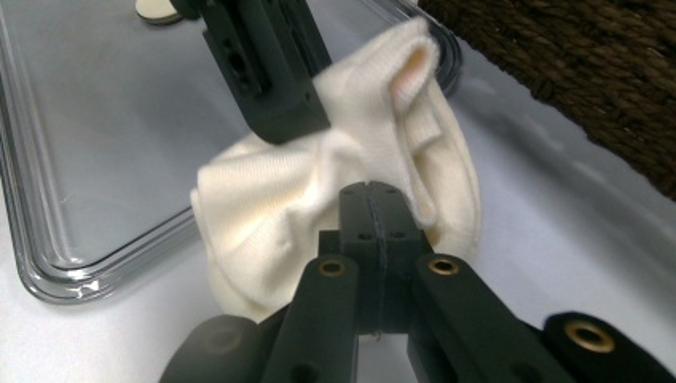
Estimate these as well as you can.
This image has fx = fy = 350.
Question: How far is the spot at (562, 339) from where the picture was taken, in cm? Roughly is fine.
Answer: Approximately 5 centimeters.

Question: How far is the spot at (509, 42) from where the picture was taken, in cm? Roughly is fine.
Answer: Approximately 14 centimeters.

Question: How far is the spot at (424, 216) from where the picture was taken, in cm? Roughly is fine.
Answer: Approximately 9 centimeters.

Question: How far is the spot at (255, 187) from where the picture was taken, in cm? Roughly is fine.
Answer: Approximately 9 centimeters.

